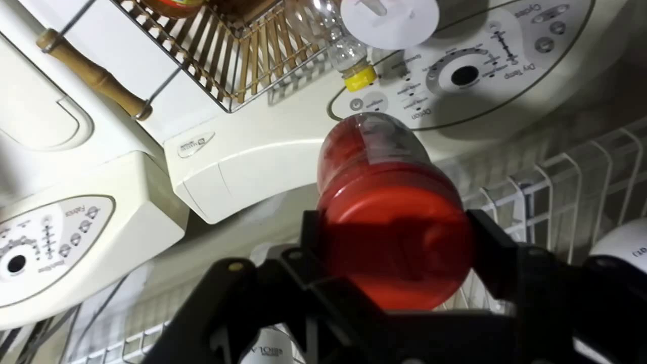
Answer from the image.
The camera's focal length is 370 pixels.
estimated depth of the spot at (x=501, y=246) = 13 centimetres.
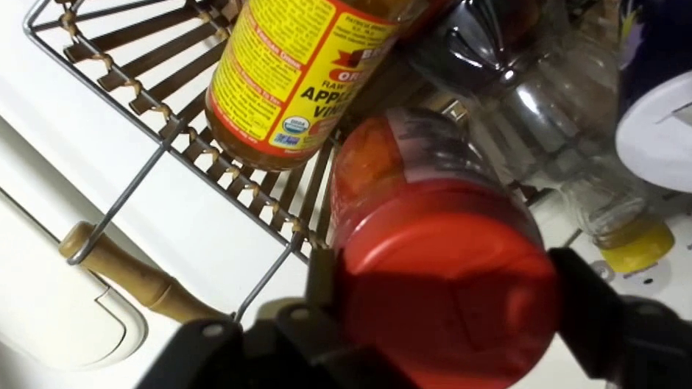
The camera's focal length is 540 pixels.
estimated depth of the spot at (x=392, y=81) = 36 centimetres.
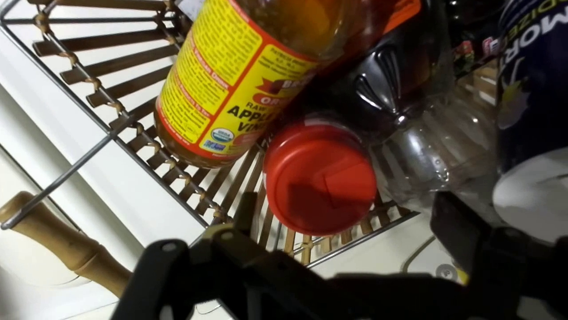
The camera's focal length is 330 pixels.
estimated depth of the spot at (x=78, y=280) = 39 centimetres.
